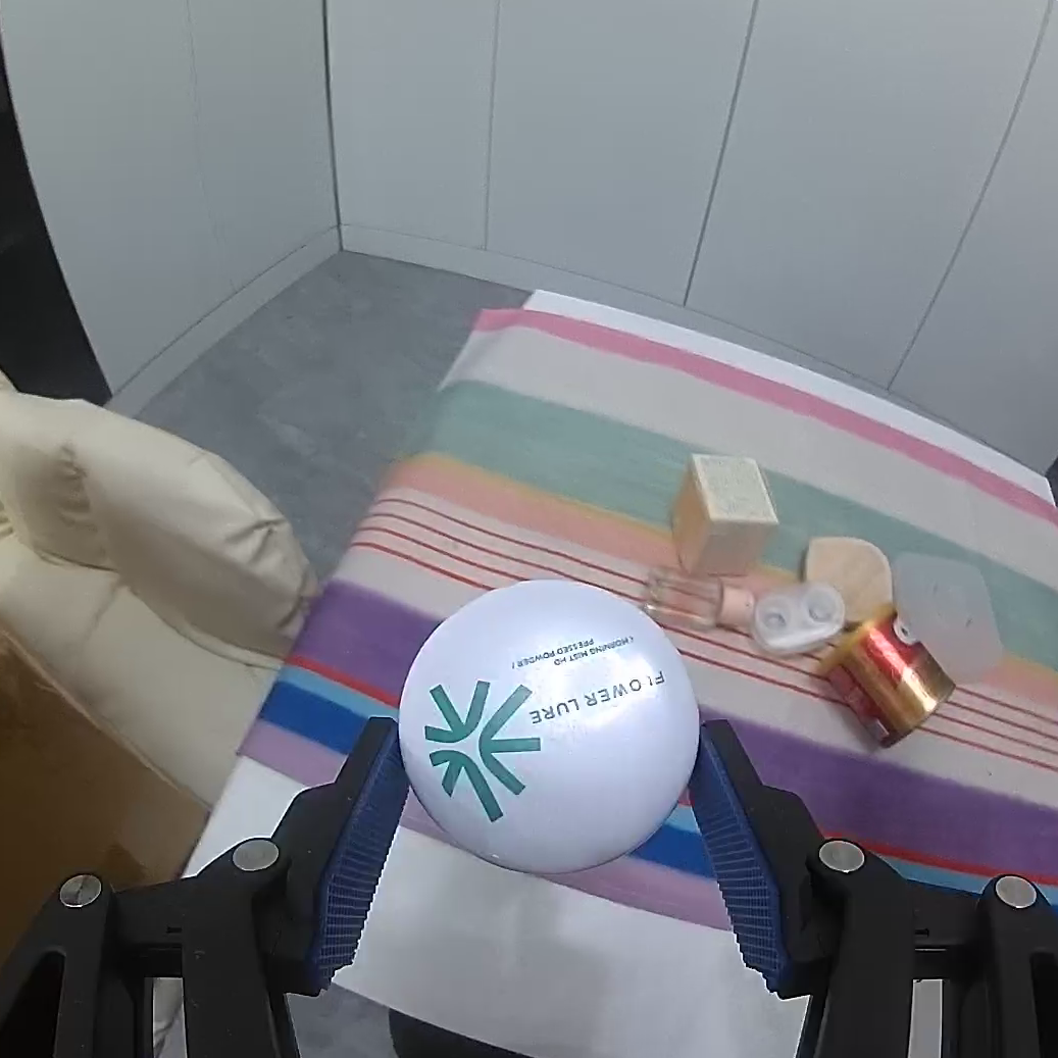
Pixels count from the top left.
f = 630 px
If a strip of tape covers one side edge of the picture far enough to hide the round white powder compact but not the puff, which edge is it on: right or left? Answer: Left
Would turning the camera to the left make the beige box at column 725, row 509 drift toward the edge of the frame? Answer: Yes
Bucketing x into two bins where bin 0 is the right half, which does the puff fall in, column 0 or column 1? Answer: Column 0
Which side edge of the image is the cream padded cushion at column 68, row 499 not close to, left or right? Answer: Right
If the right half of the photo were blacked out, could you still see the part of the cream padded cushion at column 68, row 499? Answer: Yes
